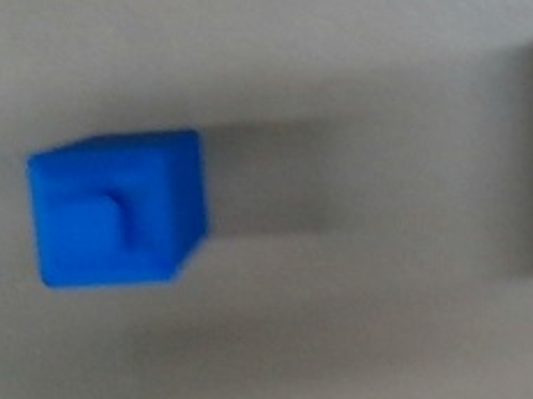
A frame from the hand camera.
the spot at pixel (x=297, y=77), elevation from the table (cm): 0
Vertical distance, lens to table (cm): 36
